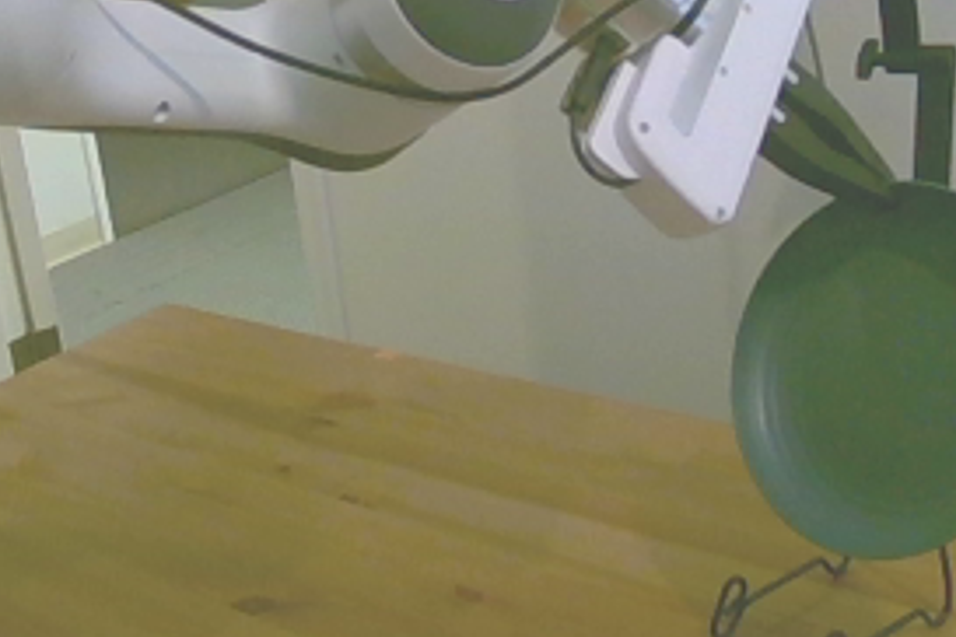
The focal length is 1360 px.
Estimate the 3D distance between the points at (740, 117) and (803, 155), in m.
0.059
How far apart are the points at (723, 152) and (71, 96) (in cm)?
30.7
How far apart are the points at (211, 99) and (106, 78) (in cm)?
5.9
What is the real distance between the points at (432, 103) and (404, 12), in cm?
5.9
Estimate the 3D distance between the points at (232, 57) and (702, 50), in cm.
23.0
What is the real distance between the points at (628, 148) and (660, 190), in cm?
2.6
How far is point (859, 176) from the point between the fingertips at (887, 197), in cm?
3.4
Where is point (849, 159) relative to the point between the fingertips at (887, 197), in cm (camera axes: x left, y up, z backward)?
2.8, 2.1, 2.2
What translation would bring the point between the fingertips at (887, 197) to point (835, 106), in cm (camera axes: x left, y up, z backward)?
3.3, 4.8, 1.5
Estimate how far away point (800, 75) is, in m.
0.706
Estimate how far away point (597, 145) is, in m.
0.637
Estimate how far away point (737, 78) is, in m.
0.673
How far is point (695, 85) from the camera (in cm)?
66.2
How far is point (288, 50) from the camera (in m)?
0.645
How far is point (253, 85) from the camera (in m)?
0.648
